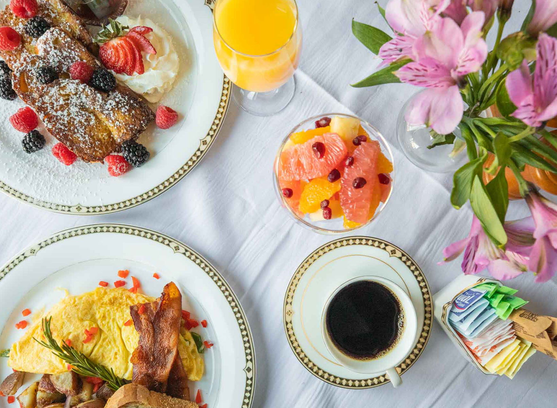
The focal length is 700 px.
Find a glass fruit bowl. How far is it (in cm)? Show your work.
Pixel: (334, 173)
Edge pixels: (274, 180), (393, 166)
Apparent span = √((393 − 274)² + (180 − 166)²) = 120 px
True span ≈ 11.4 cm
Depth = focal length × true span ÷ apparent span = 700 × 11.4 ÷ 120 = 66.5 cm
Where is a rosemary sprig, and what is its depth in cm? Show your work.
Pixel: (78, 359)
Edge pixels: (43, 332), (119, 387)
Apparent span = √((119 − 43)² + (387 − 332)²) = 94 px
True span ≈ 9.5 cm
Depth = focal length × true span ÷ apparent span = 700 × 9.5 ÷ 94 = 70.7 cm
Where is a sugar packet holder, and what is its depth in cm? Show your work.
Pixel: (466, 304)
Edge pixels: (458, 277), (470, 361)
Apparent span = √((470 − 458)² + (361 − 277)²) = 85 px
True span ≈ 8.5 cm
Depth = focal length × true span ÷ apparent span = 700 × 8.5 ÷ 85 = 70.0 cm
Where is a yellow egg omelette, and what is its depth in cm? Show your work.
Pixel: (101, 342)
Edge pixels: (22, 335), (191, 337)
Apparent span = √((191 − 22)² + (337 − 335)²) = 169 px
True span ≈ 17.3 cm
Depth = focal length × true span ÷ apparent span = 700 × 17.3 ÷ 169 = 71.7 cm
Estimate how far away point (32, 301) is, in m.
0.730
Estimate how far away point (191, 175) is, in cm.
74.0
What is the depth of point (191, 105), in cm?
73.0
